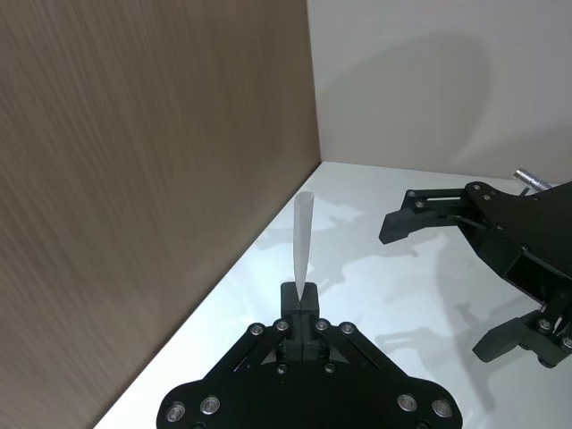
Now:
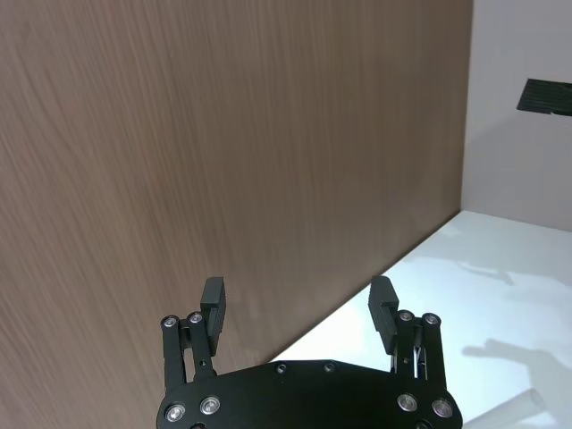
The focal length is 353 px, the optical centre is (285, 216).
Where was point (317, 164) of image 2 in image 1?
[162, 145]
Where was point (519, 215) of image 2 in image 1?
[370, 159]
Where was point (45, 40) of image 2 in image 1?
out of view
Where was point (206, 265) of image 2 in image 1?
[46, 287]
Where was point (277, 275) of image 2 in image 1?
[142, 271]
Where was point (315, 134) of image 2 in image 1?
[152, 112]
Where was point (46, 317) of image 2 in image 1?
out of view
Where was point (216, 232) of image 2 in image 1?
[50, 247]
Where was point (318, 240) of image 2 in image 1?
[182, 224]
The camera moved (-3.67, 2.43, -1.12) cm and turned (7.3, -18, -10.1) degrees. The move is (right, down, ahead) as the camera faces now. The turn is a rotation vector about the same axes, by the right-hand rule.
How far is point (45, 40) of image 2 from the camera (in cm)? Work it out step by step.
Same point in image 1: out of view, so can't triangulate
Estimated depth: about 23.2 cm
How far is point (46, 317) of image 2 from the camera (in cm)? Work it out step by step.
Same point in image 1: out of view, so can't triangulate
Estimated depth: about 26.9 cm
